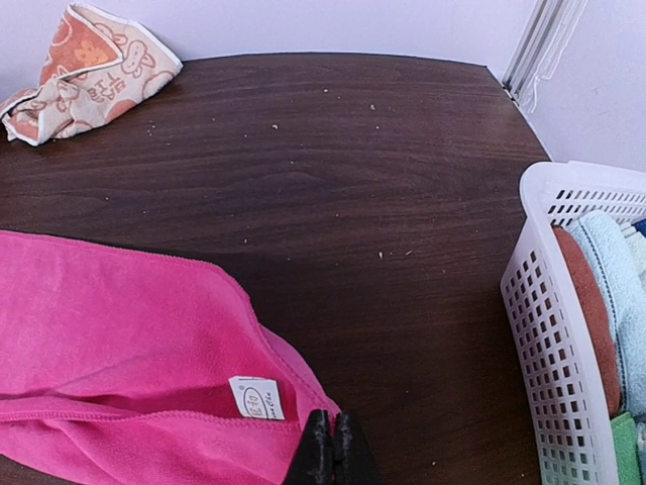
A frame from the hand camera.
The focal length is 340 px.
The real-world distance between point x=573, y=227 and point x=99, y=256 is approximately 38.3 cm.
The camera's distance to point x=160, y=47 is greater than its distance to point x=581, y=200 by 13.3 cm.
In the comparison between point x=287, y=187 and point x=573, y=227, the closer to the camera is point x=573, y=227.
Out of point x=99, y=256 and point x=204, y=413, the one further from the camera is point x=99, y=256.
